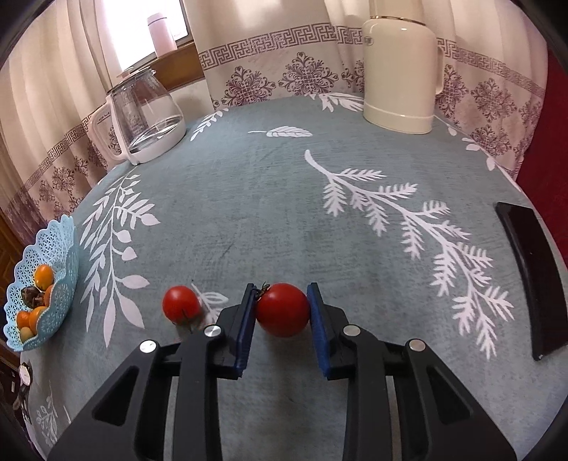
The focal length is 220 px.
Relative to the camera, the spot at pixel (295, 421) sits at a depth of 8.8 centimeters.
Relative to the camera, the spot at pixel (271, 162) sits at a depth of 24.9 centimeters.
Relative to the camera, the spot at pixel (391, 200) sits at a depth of 17.9 centimeters.
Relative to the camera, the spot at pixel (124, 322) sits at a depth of 14.3 centimeters.
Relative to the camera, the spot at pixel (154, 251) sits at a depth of 19.2 centimeters.
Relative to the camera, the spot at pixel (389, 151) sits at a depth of 23.3 centimeters.
